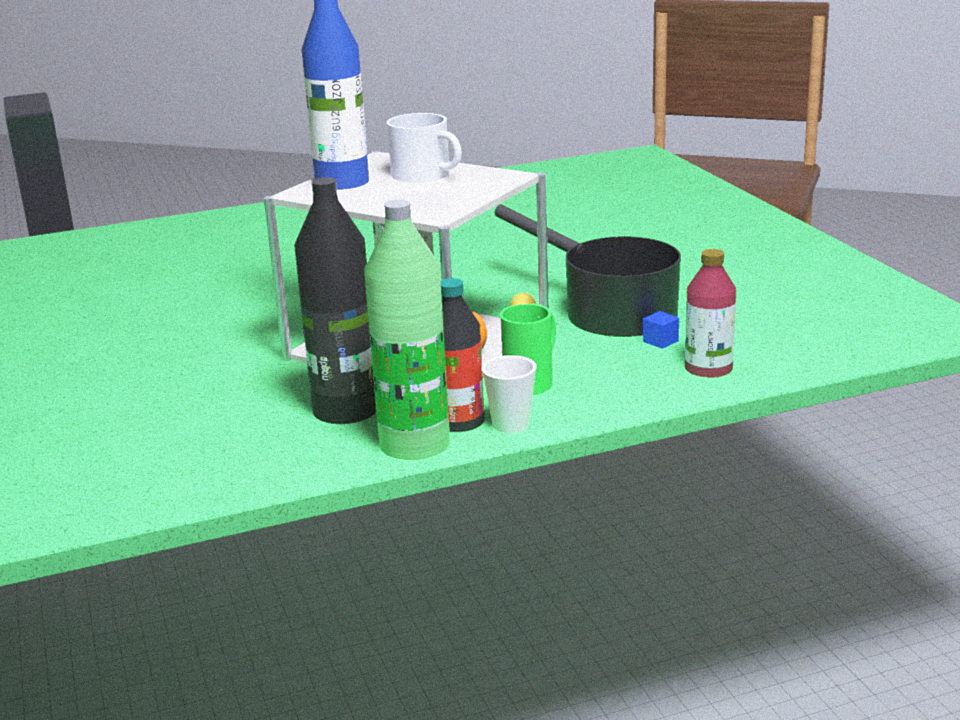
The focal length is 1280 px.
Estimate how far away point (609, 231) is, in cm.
227.6
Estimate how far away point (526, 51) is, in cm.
466.7
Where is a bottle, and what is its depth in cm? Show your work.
Position in the image: (710, 318)
Endpoints: (708, 377), (713, 249)
Size in pixels = √((713 − 708)² + (377 − 249)²) = 128 px
True size ≈ 17.4 cm
Distance = focal length × true size / size in pixels = 1280 × 17.4 / 128 = 174.0 cm
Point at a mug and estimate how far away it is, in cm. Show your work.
Position in the image: (530, 339)
Endpoints: (502, 349), (552, 349)
Size in pixels = 552 − 502 = 50 px
True size ≈ 6.6 cm
Distance = focal length × true size / size in pixels = 1280 × 6.6 / 50 = 169.0 cm
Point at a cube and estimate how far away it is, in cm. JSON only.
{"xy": [661, 330], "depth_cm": 180.8}
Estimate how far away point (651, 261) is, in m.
1.967
